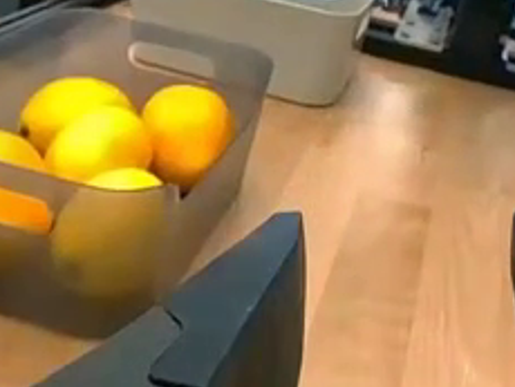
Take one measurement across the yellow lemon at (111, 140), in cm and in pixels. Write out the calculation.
Real span ≈ 5.1 cm
Endpoints: (46, 155), (147, 132)
Span in the image = √((147 - 46)² + (155 - 132)²) = 104 px
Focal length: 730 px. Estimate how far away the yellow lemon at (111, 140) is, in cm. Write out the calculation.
Distance = focal length × real span / span in the image = 730 × 5.1 / 104 = 35.8 cm
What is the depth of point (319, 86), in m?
0.580
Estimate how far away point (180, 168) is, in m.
0.394
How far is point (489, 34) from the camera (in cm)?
71.3
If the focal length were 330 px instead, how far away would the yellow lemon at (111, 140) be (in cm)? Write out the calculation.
Distance = focal length × real span / span in the image = 330 × 5.1 / 104 = 16.2 cm
